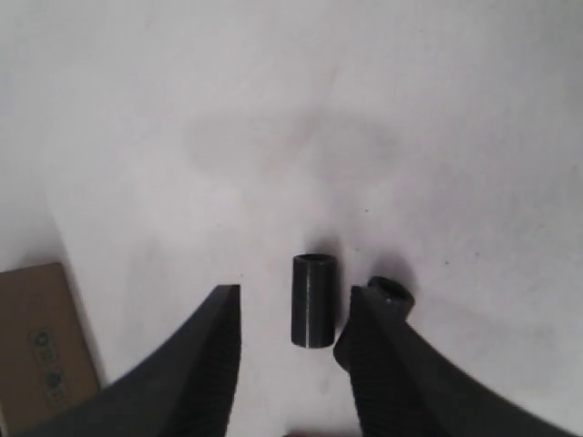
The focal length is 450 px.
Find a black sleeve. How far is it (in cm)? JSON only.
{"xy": [315, 299], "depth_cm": 17.1}
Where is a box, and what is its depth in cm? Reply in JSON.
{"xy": [41, 346], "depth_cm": 23.6}
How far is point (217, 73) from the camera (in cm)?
20.0
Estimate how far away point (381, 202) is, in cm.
16.9
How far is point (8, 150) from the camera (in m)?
0.27
